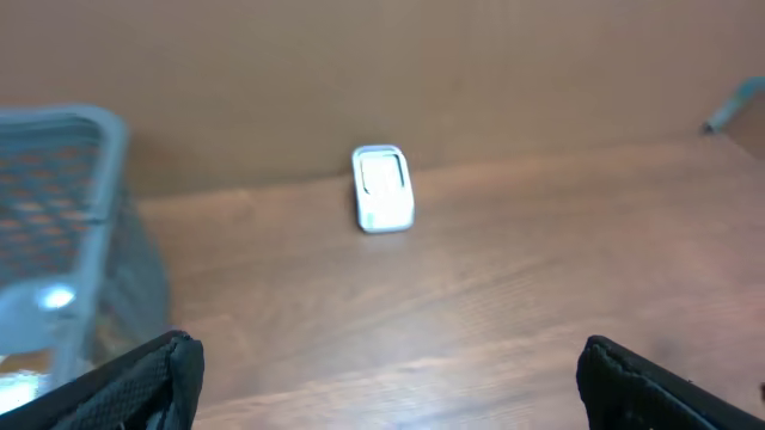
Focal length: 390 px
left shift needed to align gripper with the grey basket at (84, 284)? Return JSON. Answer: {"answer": true}
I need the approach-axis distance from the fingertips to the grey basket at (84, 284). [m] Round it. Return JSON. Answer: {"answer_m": 0.16}
